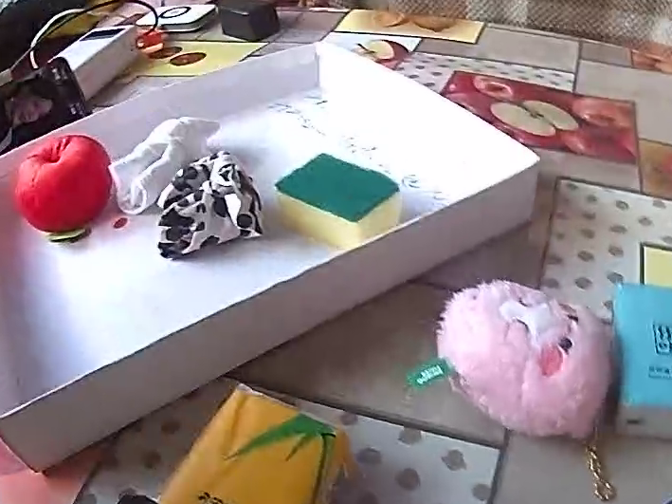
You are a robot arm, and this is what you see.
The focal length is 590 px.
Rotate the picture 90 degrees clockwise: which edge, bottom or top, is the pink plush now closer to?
bottom

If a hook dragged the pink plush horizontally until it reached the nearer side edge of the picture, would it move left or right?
right

